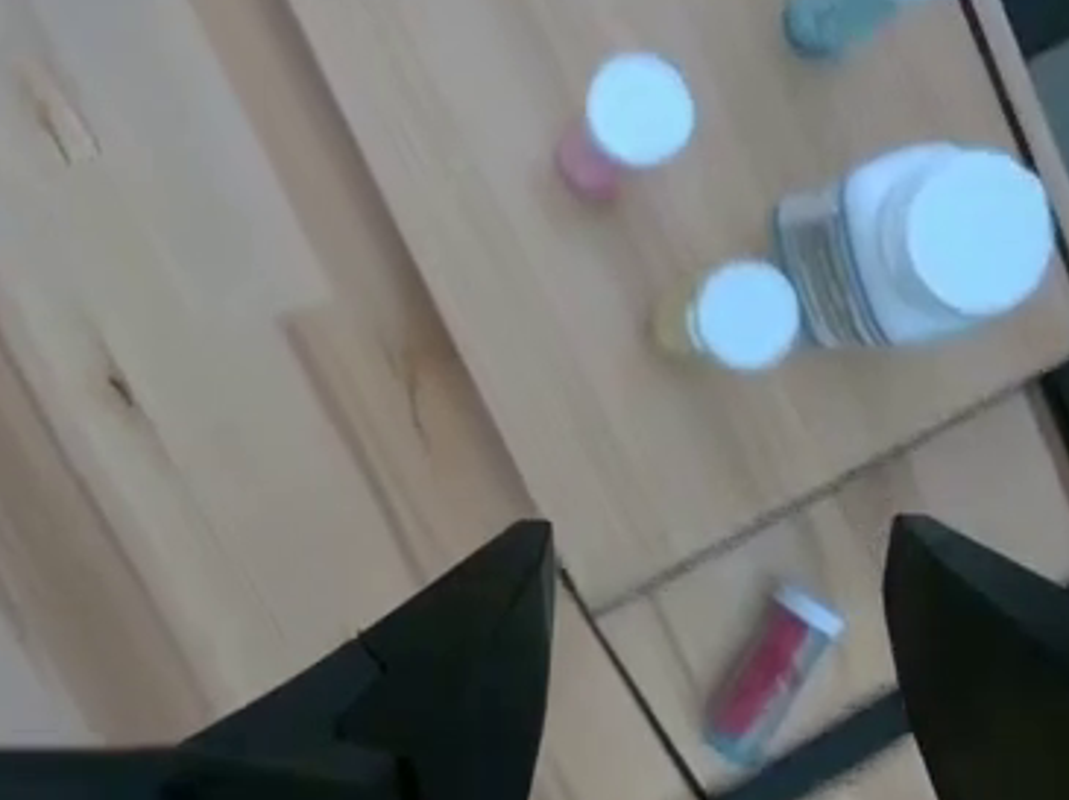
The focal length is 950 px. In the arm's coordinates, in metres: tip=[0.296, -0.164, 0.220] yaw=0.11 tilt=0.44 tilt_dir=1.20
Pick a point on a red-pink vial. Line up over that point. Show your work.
Red-pink vial: pixel (774, 663)
Going straight down, the gripper lands at: (539, 476)
Gap right in the image ~ 0.089 m
Gap up in the image ~ -0.069 m
Image right, in the arm's axes = (cos(yaw), sin(yaw)) = (cos(0.11), sin(0.11)) = (0.994, 0.110)
Image up, in the arm's axes = (-sin(yaw), cos(yaw)) = (-0.110, 0.994)
Move = gap right * image right + gap up * image up = 0.089 * (0.994, 0.110) + (-0.069) * (-0.110, 0.994) = (0.096, -0.059) m
Target = tip + move = (0.296, -0.164) + (0.096, -0.059) = (0.392, -0.223) m
Length of the move = sqrt(0.096**2 + (-0.059)**2) = 0.113 m
Lined up before moving (within 0.02 m)? 0.113 >= 0.02, so no
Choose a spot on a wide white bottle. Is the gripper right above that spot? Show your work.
Wide white bottle: pixel (915, 253)
Going straight down, the gripper lands at: (539, 476)
Gap right in the image ~ 0.078 m
Gap up in the image ~ 0.056 m
Image right, in the arm's axes = (cos(yaw), sin(yaw)) = (cos(0.11), sin(0.11)) = (0.994, 0.110)
Image up, in the arm's axes = (-sin(yaw), cos(yaw)) = (-0.110, 0.994)
Move = gap right * image right + gap up * image up = 0.078 * (0.994, 0.110) + 0.056 * (-0.110, 0.994) = (0.071, 0.064) m
Target = tip + move = (0.296, -0.164) + (0.071, 0.064) = (0.367, -0.100) m
Length of the move = sqrt(0.071**2 + 0.064**2) = 0.096 m
Lined up (within 0.02 m)? 0.096 >= 0.02, so no
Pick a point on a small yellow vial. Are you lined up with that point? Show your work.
Small yellow vial: pixel (742, 320)
Going straight down, the gripper lands at: (539, 476)
Gap right in the image ~ 0.043 m
Gap up in the image ~ 0.042 m
Image right, in the arm's axes = (cos(yaw), sin(yaw)) = (cos(0.11), sin(0.11)) = (0.994, 0.110)
Image up, in the arm's axes = (-sin(yaw), cos(yaw)) = (-0.110, 0.994)
Move = gap right * image right + gap up * image up = 0.043 * (0.994, 0.110) + 0.042 * (-0.110, 0.994) = (0.038, 0.046) m
Target = tip + move = (0.296, -0.164) + (0.038, 0.046) = (0.334, -0.118) m
Length of the move = sqrt(0.038**2 + 0.046**2) = 0.060 m
Lined up (within 0.02 m)? 0.060 >= 0.02, so no
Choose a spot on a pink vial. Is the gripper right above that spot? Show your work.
Pink vial: pixel (628, 121)
Going straight down, the gripper lands at: (539, 476)
Gap right in the image ~ 0.013 m
Gap up in the image ~ 0.088 m
Image right, in the arm's axes = (cos(yaw), sin(yaw)) = (cos(0.11), sin(0.11)) = (0.994, 0.110)
Image up, in the arm's axes = (-sin(yaw), cos(yaw)) = (-0.110, 0.994)
Move = gap right * image right + gap up * image up = 0.013 * (0.994, 0.110) + 0.088 * (-0.110, 0.994) = (0.003, 0.089) m
Target = tip + move = (0.296, -0.164) + (0.003, 0.089) = (0.299, -0.075) m
Length of the move = sqrt(0.003**2 + 0.089**2) = 0.089 m
Lined up (within 0.02 m)? 0.089 >= 0.02, so no
